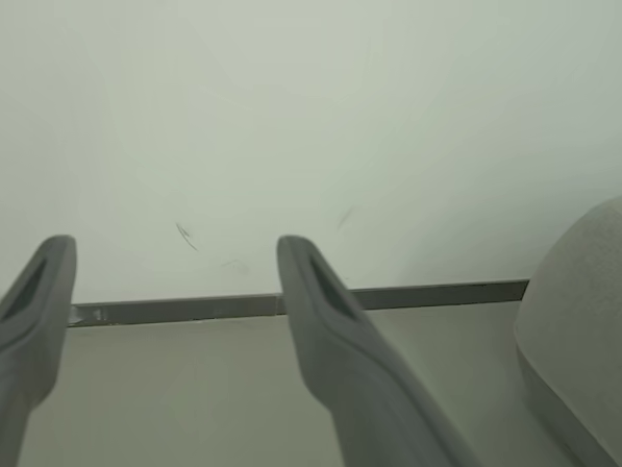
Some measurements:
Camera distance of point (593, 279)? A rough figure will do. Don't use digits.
Seventy centimetres
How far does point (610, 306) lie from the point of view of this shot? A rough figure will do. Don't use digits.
Sixty-seven centimetres
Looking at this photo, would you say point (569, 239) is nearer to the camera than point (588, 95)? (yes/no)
Yes
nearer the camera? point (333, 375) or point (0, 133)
Point (333, 375)
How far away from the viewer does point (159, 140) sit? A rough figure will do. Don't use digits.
Seventy-seven centimetres
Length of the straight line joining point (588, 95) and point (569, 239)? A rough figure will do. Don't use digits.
Thirty-two centimetres
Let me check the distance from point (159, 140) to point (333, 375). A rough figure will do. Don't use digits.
Seventy-five centimetres
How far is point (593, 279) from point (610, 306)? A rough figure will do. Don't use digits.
Four centimetres
